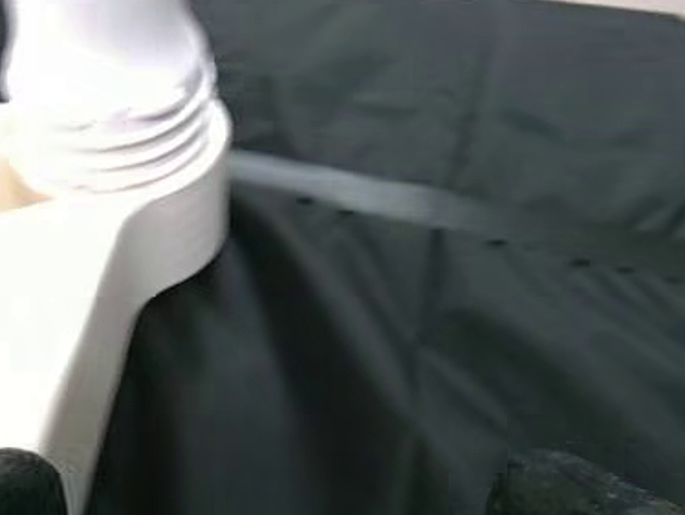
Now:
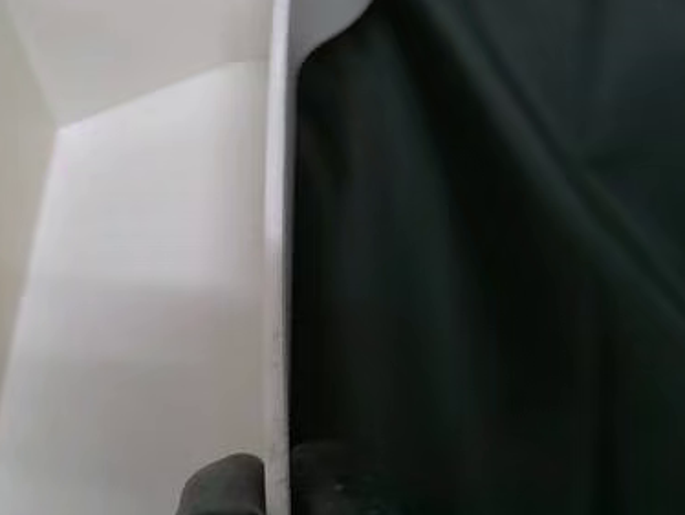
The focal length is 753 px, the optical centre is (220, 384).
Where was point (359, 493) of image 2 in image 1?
on the gripper
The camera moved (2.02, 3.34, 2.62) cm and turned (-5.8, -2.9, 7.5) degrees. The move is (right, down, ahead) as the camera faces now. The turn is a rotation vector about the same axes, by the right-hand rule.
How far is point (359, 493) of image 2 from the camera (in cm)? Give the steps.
In image 1: it moves with the camera, so can't triangulate
Estimated depth ≈ 7.5 cm
